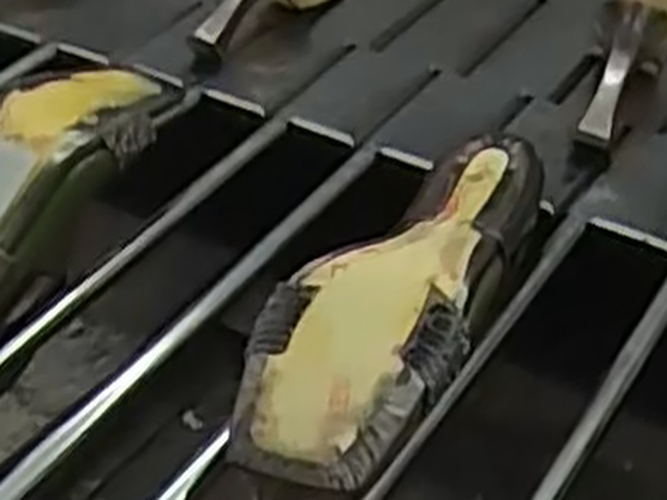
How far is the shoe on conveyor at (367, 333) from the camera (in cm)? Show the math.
Edges: (529, 141), (244, 467)
Actual span ≈ 20.0 cm
Span in pixels = sqrt((529 - 244)^2 + (467 - 141)^2) = 433 px
Focal length ≈ 1180 px
Depth = focal length * actual span / span in pixels = 1180 * 20.0 / 433 = 54.5 cm
